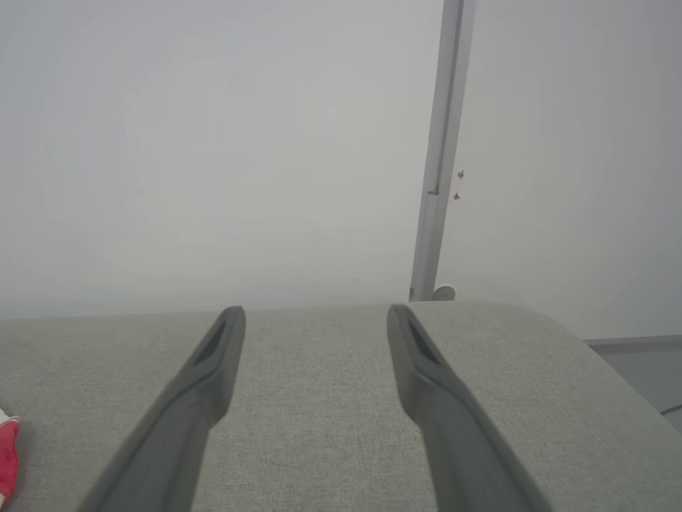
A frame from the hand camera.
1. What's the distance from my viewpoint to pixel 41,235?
51.3 cm
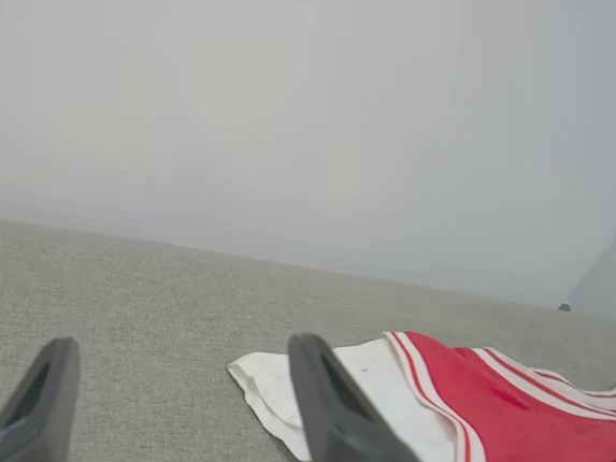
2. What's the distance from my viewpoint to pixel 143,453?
23.3 cm
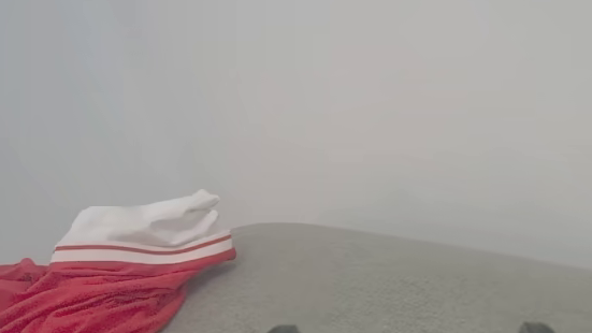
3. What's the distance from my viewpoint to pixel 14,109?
92.7 cm
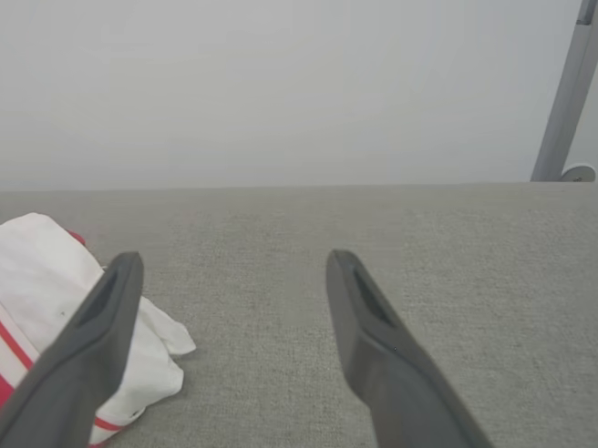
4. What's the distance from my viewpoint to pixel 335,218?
38.8 cm
